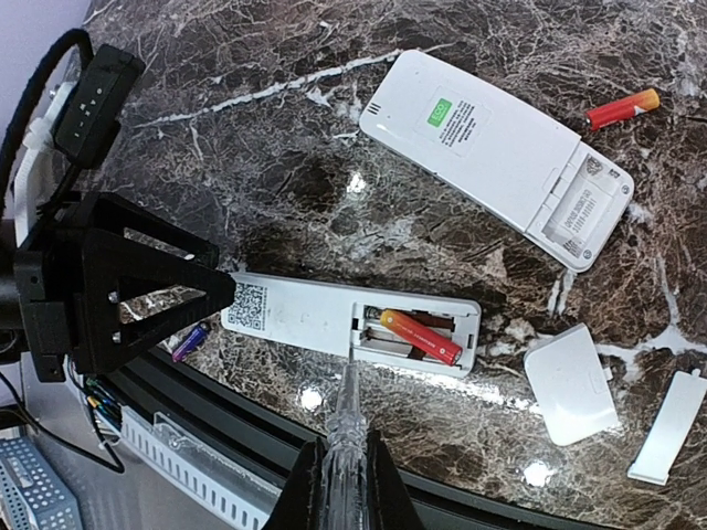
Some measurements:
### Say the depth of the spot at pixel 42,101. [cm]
39.6

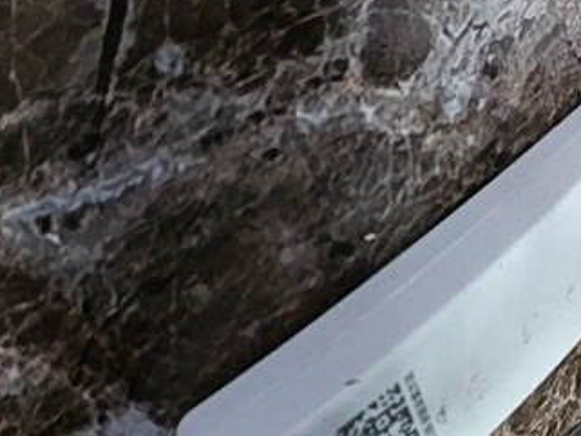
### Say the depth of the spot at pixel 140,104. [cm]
8.4

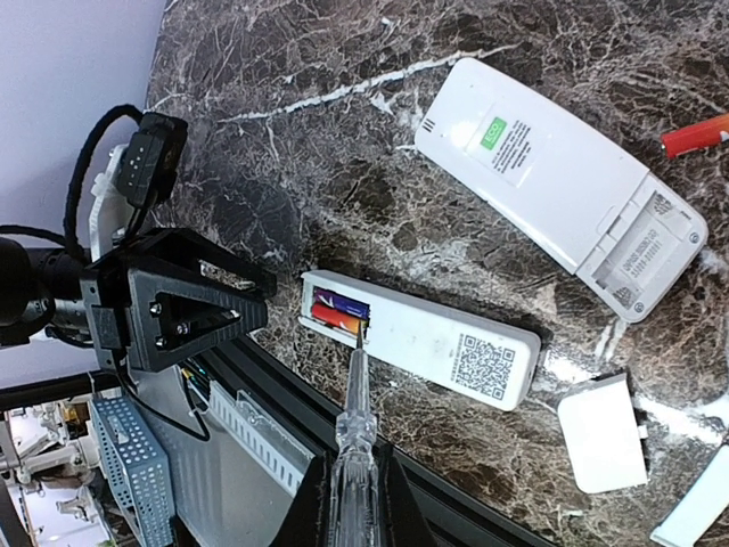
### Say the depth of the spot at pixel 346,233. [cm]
24.5

